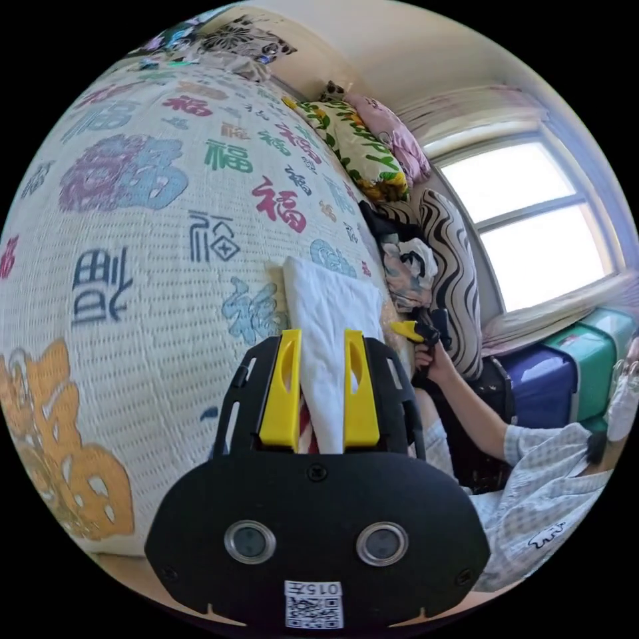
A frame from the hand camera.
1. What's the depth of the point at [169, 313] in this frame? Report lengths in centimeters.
~13.1 centimeters
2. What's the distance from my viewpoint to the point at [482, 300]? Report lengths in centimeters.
~93.5 centimeters
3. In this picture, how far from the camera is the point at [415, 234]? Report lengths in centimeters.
~72.7 centimeters
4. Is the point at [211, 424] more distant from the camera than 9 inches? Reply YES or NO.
NO
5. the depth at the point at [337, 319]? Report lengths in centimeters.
~30.2 centimeters
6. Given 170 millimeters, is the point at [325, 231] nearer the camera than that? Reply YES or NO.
NO
